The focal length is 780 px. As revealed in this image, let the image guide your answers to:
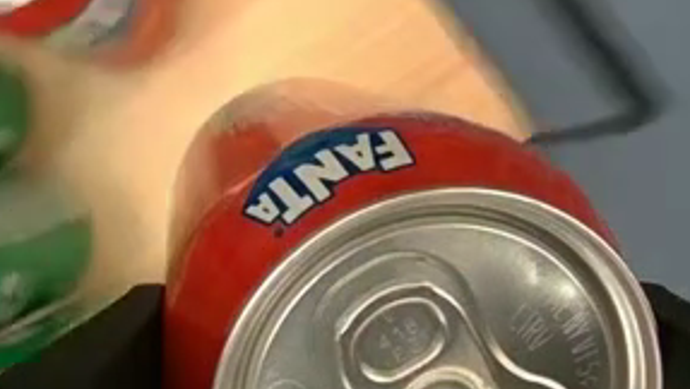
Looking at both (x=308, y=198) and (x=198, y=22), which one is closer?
(x=308, y=198)

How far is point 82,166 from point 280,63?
0.10 meters

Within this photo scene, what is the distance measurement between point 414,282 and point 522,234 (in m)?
0.01

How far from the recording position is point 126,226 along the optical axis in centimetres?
35.1

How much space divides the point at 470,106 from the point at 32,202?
0.19 metres

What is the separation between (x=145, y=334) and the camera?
0.298ft

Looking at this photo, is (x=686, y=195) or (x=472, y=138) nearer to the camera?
(x=472, y=138)

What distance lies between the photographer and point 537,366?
0.286 feet

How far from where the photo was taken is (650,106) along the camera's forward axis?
15.54 inches

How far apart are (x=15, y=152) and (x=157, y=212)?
67 mm

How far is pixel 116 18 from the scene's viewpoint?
272mm

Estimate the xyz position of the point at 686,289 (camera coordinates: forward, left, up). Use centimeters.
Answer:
(39.3, -17.1, -4.8)

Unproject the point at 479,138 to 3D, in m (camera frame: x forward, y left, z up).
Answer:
(0.091, -0.016, 0.007)

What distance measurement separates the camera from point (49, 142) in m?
0.35

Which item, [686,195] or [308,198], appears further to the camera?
[686,195]

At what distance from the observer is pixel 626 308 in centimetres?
8.7

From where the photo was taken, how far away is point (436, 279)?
0.08 m

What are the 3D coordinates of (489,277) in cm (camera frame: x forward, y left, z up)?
(8.5, -1.5, -0.9)

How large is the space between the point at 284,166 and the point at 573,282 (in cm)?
3.5

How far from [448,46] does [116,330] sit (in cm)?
28.7

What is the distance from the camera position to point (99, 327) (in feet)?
0.30
